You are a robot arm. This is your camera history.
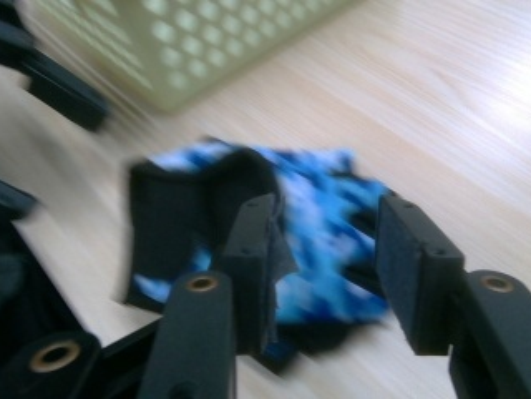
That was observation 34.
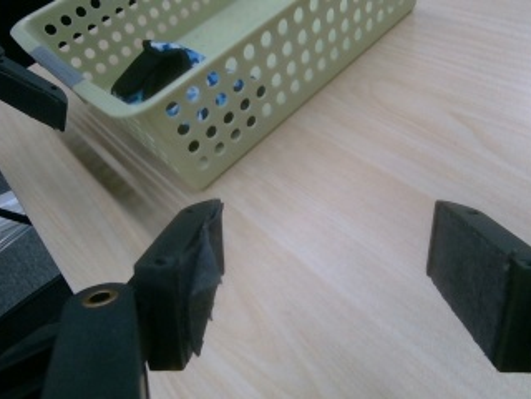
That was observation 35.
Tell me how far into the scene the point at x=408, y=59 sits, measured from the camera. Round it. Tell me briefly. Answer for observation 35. 11 inches from the camera.
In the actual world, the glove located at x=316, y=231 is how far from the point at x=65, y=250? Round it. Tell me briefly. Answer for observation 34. About 5 inches.
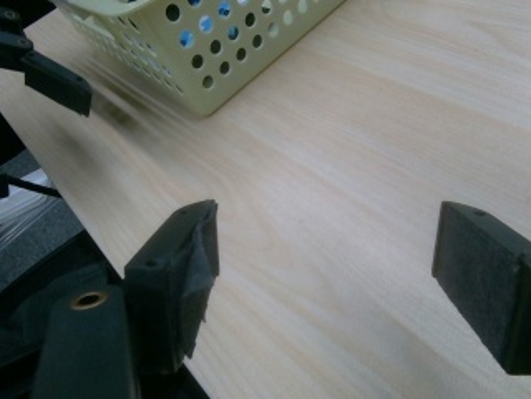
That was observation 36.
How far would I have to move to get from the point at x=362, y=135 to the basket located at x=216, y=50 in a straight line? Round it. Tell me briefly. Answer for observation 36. Estimated: 4 inches.
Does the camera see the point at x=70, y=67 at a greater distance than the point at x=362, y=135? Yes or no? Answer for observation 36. Yes.
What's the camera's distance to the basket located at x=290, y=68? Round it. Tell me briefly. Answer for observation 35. About 10 inches.
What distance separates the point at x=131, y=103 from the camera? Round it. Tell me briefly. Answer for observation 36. About 11 inches.
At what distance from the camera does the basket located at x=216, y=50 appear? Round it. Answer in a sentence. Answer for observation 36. The camera is 9 inches from the basket located at x=216, y=50.
